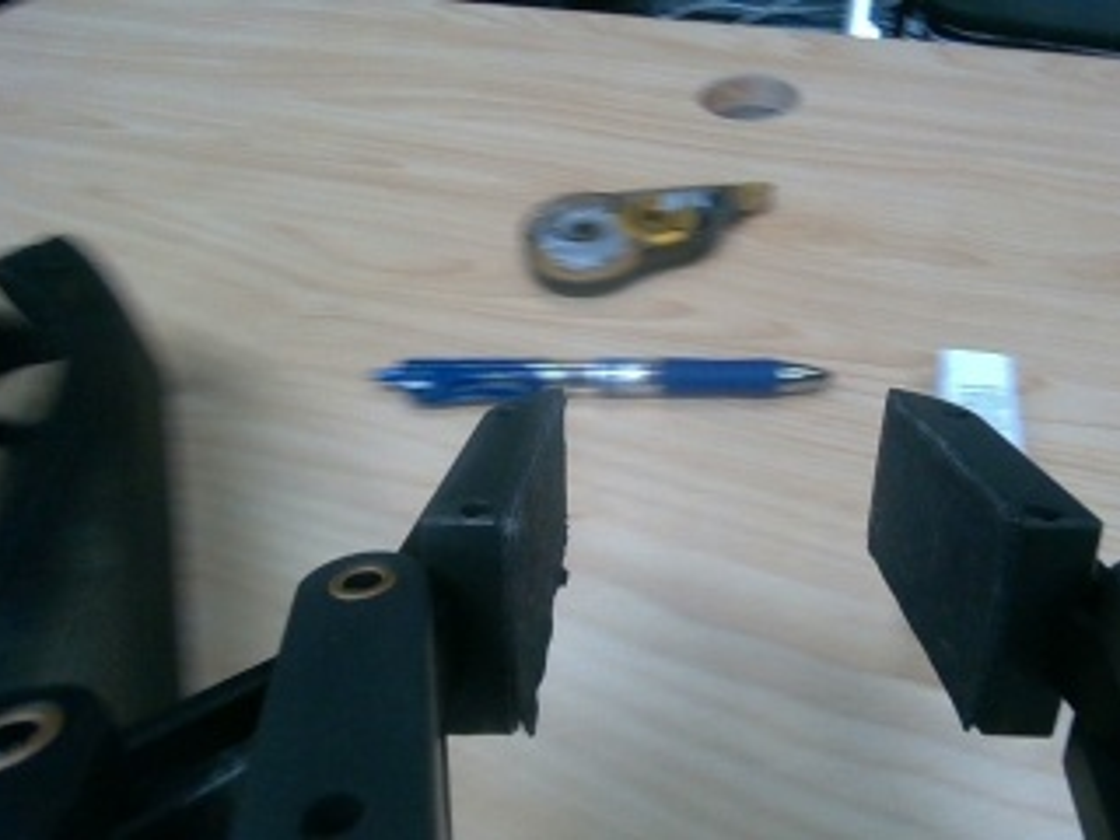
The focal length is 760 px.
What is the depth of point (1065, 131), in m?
0.339
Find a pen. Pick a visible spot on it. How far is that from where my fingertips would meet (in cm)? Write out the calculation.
Where the fingertips would meet: at (706, 463), depth ≈ 11.2 cm
Pen: at (607, 376), depth ≈ 24.1 cm
Ahead = object depth - fingertip depth = 24.1 - 11.2 = 12.9 cm
Right of the fingertips ≈ -2.1 cm
Down from the fingertips ≈ -2.0 cm
Distance = √(ahead² + right² + down²) = √(12.9² + (-2.1)² + (-2.0)²) = 13.2 cm
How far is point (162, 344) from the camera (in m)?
0.280
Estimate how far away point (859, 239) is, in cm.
29.5
